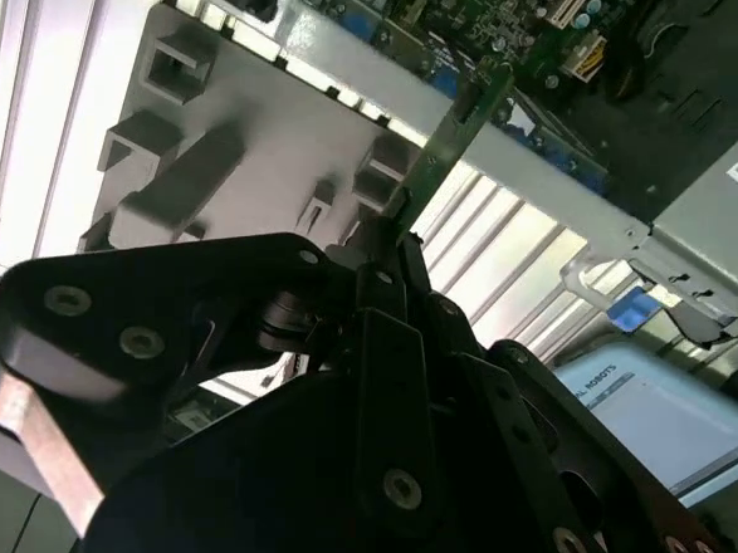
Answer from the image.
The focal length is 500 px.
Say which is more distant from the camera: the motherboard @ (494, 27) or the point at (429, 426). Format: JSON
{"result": "motherboard @ (494, 27)"}
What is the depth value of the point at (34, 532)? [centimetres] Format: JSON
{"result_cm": 144.2}
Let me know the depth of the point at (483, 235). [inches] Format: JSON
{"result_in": 15.5}
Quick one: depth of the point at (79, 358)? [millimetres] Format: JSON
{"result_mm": 66}
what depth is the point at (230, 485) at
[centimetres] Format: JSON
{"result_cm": 6.3}
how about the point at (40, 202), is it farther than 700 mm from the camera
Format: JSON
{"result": false}
